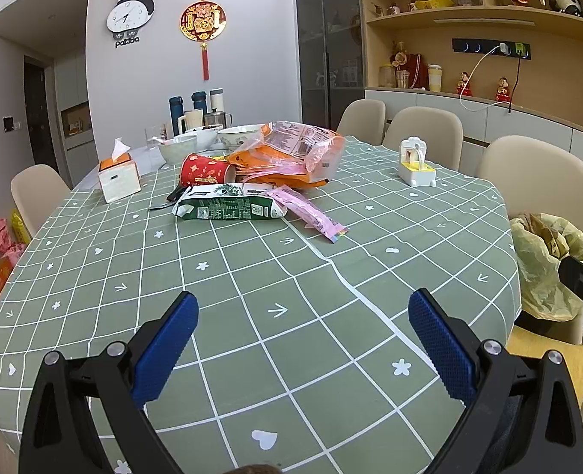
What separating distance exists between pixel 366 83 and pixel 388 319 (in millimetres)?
1632

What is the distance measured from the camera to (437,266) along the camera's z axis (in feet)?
0.79

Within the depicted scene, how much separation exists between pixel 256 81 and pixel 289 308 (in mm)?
2174

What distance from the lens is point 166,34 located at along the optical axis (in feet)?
4.50

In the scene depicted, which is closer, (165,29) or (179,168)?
(179,168)

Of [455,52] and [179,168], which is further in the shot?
[455,52]

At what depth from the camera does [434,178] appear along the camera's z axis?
42.2cm

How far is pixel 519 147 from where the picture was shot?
1.355ft

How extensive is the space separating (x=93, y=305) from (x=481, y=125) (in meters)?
1.33

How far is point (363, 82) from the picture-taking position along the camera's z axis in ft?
4.65

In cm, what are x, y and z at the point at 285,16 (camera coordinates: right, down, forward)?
(-7.7, -189.0, 167.4)

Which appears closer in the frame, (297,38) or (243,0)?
(243,0)

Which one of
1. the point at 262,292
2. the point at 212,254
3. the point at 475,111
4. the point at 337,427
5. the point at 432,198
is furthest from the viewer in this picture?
the point at 475,111

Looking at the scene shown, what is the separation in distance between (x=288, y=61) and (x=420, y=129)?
1529mm

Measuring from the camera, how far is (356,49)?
135.1cm

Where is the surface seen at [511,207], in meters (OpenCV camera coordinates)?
(0.502, -0.060, 0.442)

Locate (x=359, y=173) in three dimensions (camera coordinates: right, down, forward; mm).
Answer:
(132, -124, 490)

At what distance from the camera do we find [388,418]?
0.400ft

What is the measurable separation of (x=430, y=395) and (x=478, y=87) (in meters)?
1.52

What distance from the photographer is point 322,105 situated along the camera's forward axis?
186.7cm

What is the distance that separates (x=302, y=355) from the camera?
0.17 m

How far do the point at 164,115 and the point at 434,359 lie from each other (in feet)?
7.07

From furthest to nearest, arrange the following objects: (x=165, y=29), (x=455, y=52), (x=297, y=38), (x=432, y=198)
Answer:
1. (x=297, y=38)
2. (x=165, y=29)
3. (x=455, y=52)
4. (x=432, y=198)
